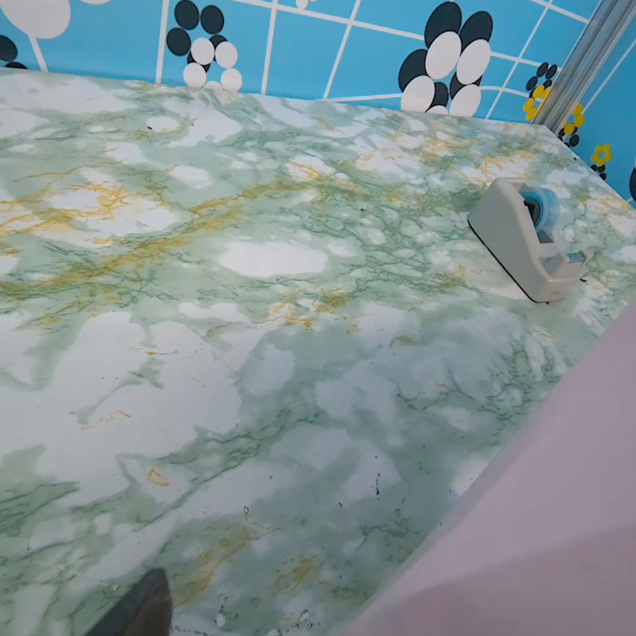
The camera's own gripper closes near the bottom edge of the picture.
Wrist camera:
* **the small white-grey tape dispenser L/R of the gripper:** right
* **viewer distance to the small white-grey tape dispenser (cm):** 39.1
